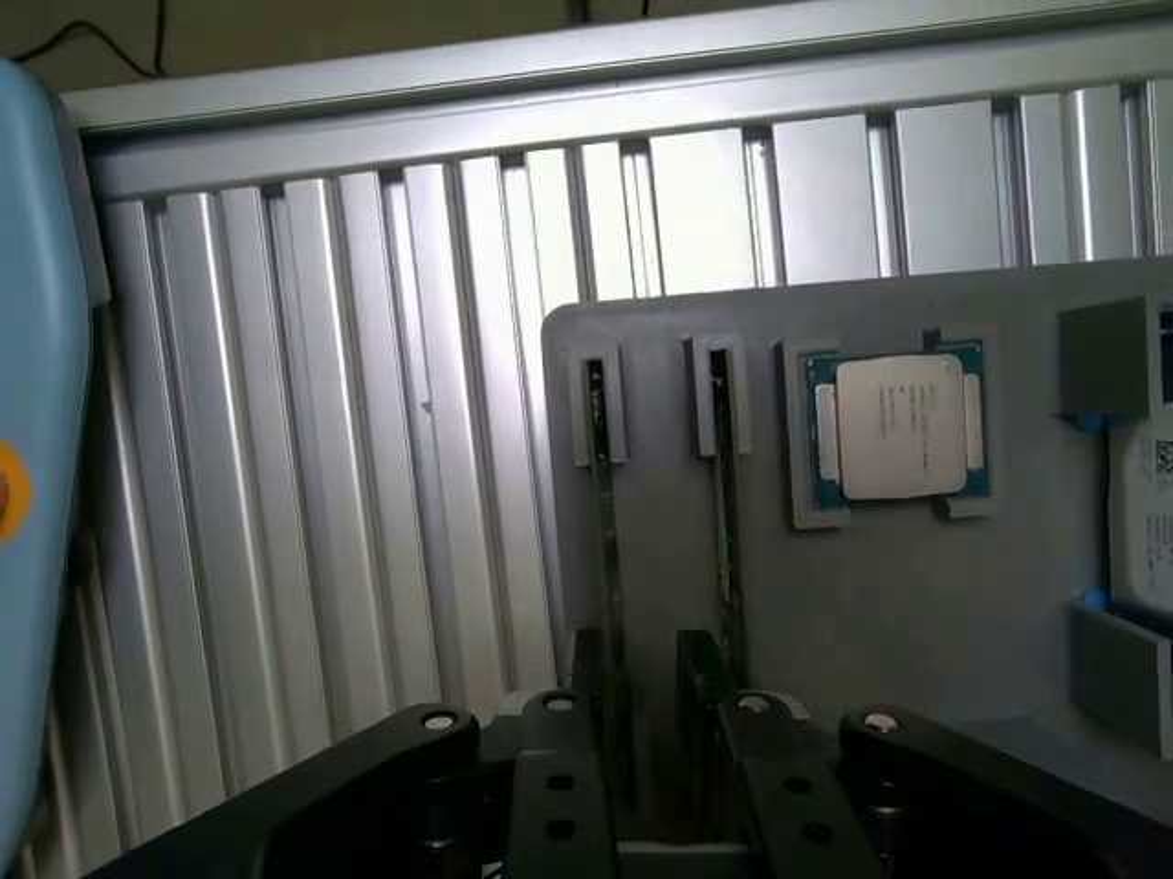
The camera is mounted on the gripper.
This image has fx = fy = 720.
> Given the location of the square silver processor located at (898, 403), what camera-frame translation (left/right, up/down, forward/back) would bring the grey holder tray located at (919, 608) to it?
Left by 14 millimetres / up by 65 millimetres / back by 17 millimetres
> Quick check: is the square silver processor less than 20 millimetres wide? True or false?
False
